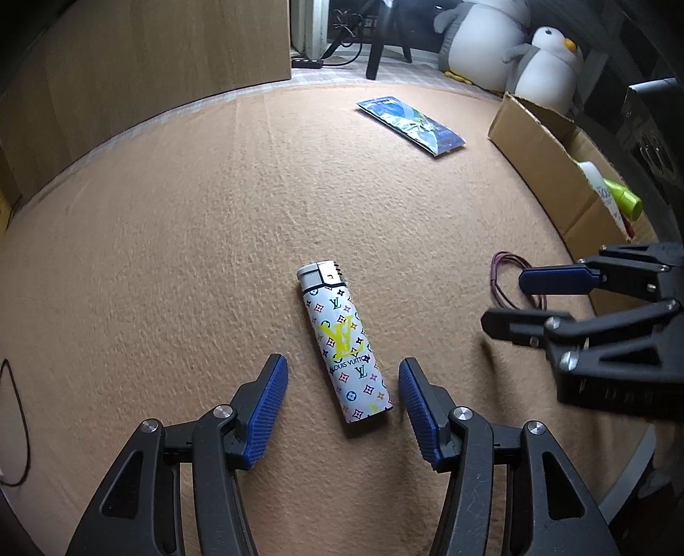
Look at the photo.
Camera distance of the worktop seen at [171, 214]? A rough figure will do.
Approximately 162 mm.
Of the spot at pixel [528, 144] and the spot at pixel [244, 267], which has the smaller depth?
The spot at pixel [244, 267].
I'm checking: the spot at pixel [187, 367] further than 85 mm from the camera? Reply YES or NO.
YES.
